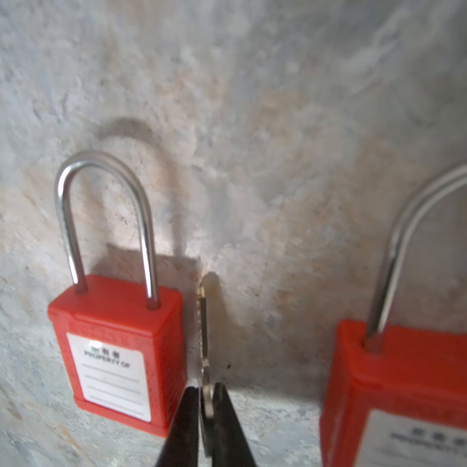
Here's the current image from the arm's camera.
Query: Suppose wrapping paper unrolled sideways across the frame reached the red padlock at (118, 344) first and the silver key at (205, 323) second. Which edge, right or left, did it start at?
Result: left
Query: When pixel columns are numbered from the left, which object has the smaller column index, the red padlock at (118, 344) or the silver key at (205, 323)?
Result: the red padlock
